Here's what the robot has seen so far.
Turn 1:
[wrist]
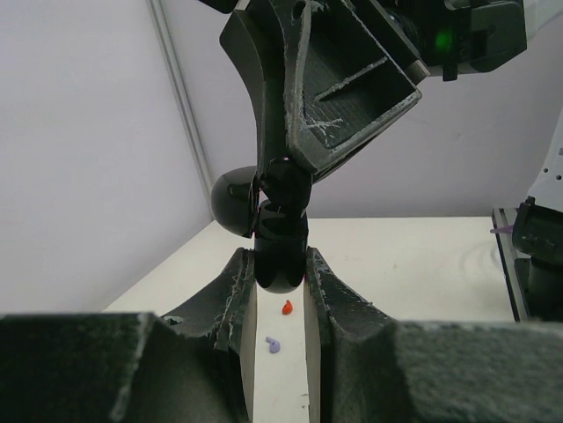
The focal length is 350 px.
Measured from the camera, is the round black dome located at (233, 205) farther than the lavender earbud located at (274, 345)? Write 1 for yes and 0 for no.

0

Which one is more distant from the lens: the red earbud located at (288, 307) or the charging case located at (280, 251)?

Seen from the camera, of the red earbud located at (288, 307) and the charging case located at (280, 251) the further one is the red earbud.

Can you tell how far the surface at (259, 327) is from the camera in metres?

The estimated depth of the surface at (259, 327) from the camera is 0.542 metres.

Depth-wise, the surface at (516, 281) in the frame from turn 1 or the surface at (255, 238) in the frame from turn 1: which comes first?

Of the surface at (516, 281) in the frame from turn 1 and the surface at (255, 238) in the frame from turn 1, the shallower in depth is the surface at (255, 238) in the frame from turn 1.

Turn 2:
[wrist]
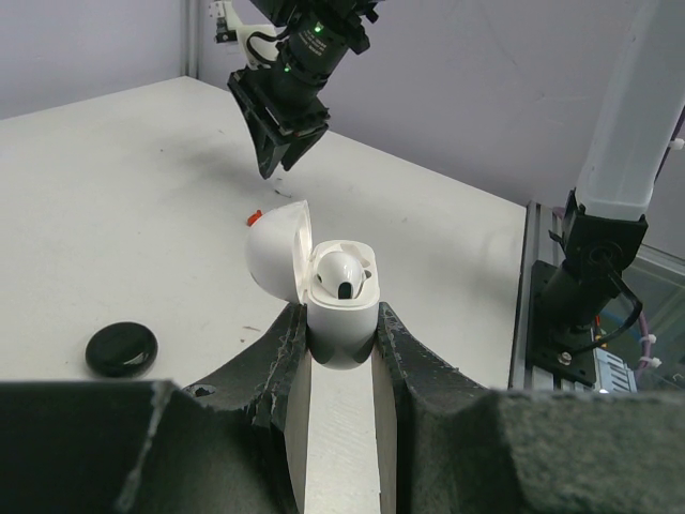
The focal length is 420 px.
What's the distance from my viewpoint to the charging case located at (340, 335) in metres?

From where the picture was taken, the charging case located at (340, 335) is about 0.114 metres away.

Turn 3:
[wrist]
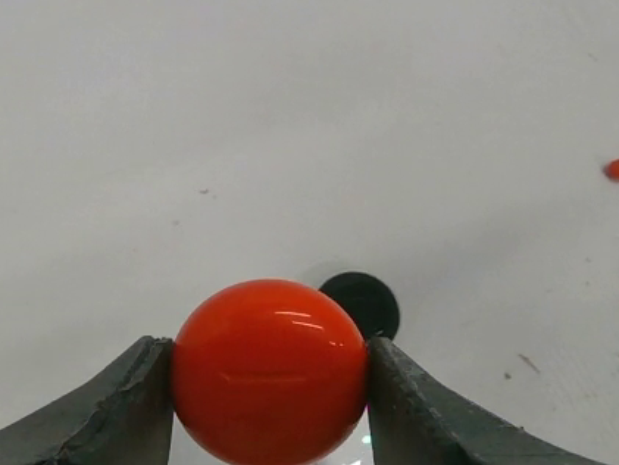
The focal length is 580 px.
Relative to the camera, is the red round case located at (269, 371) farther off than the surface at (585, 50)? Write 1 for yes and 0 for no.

0

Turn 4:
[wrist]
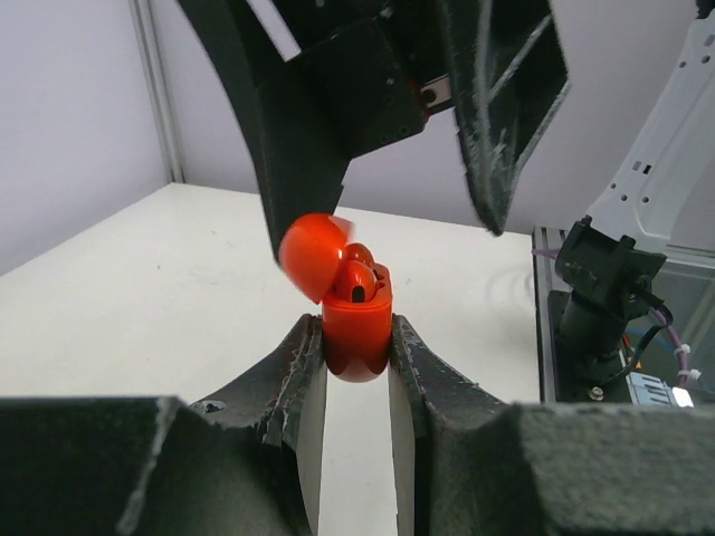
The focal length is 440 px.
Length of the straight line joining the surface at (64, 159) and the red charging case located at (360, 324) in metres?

Straight-line distance, the surface at (64, 159) to the red charging case located at (360, 324): 0.748 metres.

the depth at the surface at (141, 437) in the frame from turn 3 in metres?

Relative to the camera, the surface at (141, 437) in the frame from turn 3 sits at a depth of 0.106 metres.

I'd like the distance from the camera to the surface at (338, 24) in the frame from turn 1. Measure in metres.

The surface at (338, 24) in the frame from turn 1 has a depth from the camera of 0.158 metres.

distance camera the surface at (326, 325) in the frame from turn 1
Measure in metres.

Relative to the camera, the surface at (326, 325) in the frame from turn 1 sits at a depth of 0.071 metres.

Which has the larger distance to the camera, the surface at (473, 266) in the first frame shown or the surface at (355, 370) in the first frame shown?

Of the surface at (473, 266) in the first frame shown and the surface at (355, 370) in the first frame shown, the one with the larger depth is the surface at (473, 266) in the first frame shown.

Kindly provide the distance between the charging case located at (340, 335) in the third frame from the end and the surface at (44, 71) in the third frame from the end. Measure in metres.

The real-world distance between the charging case located at (340, 335) in the third frame from the end and the surface at (44, 71) in the third frame from the end is approximately 0.712 metres.

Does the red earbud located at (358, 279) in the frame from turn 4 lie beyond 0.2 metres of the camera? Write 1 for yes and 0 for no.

0

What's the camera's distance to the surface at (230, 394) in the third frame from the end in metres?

The distance from the camera to the surface at (230, 394) in the third frame from the end comes out to 0.069 metres.

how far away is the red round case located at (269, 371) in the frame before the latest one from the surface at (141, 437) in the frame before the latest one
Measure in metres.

Measured in 3D, the distance from the surface at (141, 437) in the frame before the latest one to the red round case located at (269, 371) in the frame before the latest one is 0.032 metres.

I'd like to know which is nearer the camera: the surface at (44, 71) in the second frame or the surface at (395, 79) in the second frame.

Comparing the surface at (44, 71) in the second frame and the surface at (395, 79) in the second frame, the smaller distance from the camera belongs to the surface at (44, 71) in the second frame.

